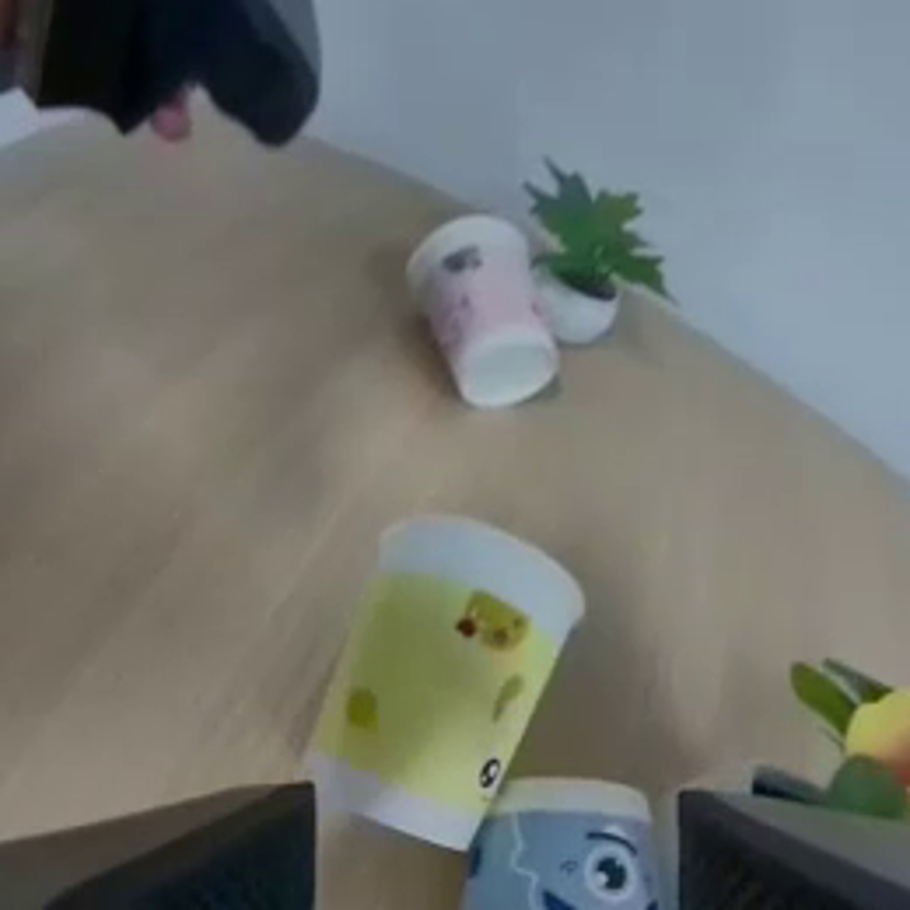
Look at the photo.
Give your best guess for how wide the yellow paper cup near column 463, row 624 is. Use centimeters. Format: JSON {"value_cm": 5.6}
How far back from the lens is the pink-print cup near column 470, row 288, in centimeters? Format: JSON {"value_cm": 25.5}
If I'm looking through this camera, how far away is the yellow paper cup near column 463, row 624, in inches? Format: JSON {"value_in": 5.7}
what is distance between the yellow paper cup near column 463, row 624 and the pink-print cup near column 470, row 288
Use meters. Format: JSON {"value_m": 0.186}
